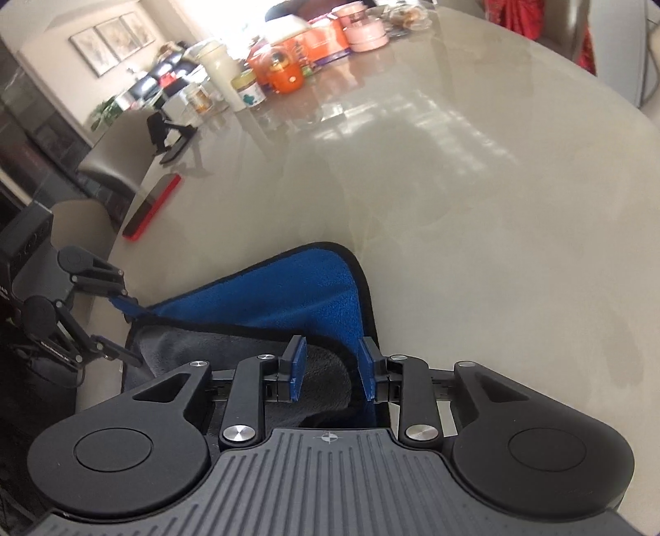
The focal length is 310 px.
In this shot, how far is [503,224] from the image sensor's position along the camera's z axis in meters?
0.23

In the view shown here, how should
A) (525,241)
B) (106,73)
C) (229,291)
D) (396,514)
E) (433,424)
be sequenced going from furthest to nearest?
(106,73) > (229,291) > (525,241) > (433,424) > (396,514)

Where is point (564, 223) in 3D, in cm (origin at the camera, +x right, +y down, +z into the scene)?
(19.5, -4.3, 20.3)

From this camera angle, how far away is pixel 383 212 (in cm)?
28.1

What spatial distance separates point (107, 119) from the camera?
104.43 inches

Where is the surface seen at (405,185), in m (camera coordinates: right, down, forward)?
(0.072, -0.088, 0.289)

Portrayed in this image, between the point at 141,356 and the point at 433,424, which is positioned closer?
the point at 433,424

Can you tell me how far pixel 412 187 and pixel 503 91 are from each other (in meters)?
0.22

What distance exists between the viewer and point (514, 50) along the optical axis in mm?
357

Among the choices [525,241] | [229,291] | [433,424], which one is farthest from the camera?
[229,291]

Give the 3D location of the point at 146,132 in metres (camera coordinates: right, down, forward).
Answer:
(-0.755, -0.580, 0.998)

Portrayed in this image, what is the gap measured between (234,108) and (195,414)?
662 mm

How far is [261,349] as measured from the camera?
239mm

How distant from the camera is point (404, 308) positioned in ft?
0.74

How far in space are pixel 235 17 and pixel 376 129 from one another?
4.58m

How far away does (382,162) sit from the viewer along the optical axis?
0.32 m

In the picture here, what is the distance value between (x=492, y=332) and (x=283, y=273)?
0.587ft

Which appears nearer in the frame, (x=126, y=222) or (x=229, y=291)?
(x=229, y=291)

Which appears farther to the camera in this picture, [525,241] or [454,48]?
[454,48]

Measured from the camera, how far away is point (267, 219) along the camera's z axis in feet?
1.12

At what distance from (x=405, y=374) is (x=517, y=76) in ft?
1.52

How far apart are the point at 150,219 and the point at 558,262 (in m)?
0.58

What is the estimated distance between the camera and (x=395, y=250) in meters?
0.26
